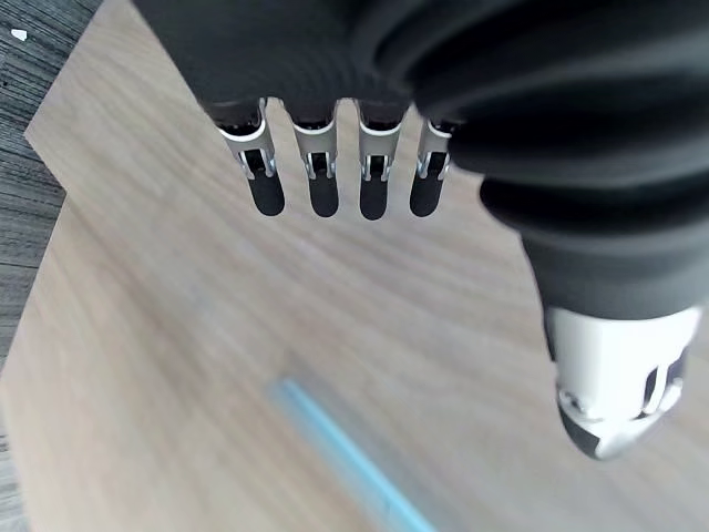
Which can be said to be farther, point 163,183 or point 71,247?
point 71,247

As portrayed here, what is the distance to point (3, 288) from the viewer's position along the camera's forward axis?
1.887ft

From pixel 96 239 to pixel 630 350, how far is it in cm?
58.1

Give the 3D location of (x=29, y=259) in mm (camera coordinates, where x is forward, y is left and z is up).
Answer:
(585, 587, 27)

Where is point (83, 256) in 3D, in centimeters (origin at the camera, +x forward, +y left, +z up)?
(47.3, 39.6, 2.7)

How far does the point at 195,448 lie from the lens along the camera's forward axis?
1.120 feet

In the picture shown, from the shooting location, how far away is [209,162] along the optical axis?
381 millimetres

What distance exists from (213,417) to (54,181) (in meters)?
0.527

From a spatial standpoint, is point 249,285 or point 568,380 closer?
point 568,380

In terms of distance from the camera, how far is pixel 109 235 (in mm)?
450

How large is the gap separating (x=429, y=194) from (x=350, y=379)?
176 millimetres

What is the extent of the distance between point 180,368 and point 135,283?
134 mm

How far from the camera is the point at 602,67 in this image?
3.7cm

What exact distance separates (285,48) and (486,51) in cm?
3.3

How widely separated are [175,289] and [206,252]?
0.062 metres

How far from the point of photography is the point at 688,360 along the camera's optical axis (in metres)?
0.188

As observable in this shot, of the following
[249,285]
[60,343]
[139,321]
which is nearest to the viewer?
[249,285]

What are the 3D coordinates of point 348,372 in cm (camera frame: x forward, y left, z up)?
(28.0, 1.3, -8.1)

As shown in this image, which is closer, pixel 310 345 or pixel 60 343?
pixel 310 345

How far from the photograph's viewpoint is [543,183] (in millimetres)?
52

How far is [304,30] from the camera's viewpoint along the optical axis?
0.168ft

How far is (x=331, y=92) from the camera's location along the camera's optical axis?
0.066 meters

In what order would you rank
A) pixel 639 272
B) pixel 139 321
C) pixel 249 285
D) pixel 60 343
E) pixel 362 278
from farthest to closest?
pixel 60 343 → pixel 139 321 → pixel 249 285 → pixel 362 278 → pixel 639 272
